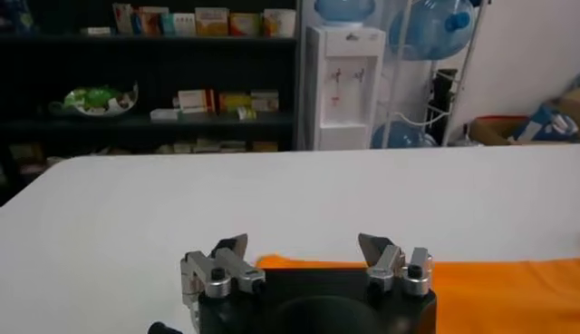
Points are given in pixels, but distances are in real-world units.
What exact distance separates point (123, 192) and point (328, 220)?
0.24 meters

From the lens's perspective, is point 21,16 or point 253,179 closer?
point 253,179

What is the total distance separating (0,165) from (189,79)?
95.1 cm

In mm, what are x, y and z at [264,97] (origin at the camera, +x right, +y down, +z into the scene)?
(-153, -384, 1588)

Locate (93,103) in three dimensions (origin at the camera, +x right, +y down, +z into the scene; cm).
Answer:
(-92.4, -30.9, 136.9)

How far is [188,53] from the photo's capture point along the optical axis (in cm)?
151.9

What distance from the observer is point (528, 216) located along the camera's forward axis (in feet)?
1.06

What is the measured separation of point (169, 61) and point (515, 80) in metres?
2.05

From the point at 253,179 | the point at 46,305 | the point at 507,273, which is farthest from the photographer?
the point at 253,179

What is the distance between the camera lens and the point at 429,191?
0.36 metres

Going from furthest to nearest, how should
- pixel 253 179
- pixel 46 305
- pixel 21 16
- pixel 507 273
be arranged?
pixel 21 16
pixel 253 179
pixel 507 273
pixel 46 305

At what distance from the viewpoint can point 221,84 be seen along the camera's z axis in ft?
5.29

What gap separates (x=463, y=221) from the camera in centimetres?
31.7

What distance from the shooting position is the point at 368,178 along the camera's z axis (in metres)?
0.39

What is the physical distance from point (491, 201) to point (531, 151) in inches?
7.54

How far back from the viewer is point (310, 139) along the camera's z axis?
1527mm

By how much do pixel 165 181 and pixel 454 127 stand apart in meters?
2.02

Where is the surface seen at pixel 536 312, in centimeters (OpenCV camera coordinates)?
(18.4, 10.8, 22.3)

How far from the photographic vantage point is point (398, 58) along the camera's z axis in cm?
137.0

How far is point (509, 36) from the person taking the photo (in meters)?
1.70

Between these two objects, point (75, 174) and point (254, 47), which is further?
point (254, 47)

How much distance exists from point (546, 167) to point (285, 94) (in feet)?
4.51

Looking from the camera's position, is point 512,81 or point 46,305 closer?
point 46,305
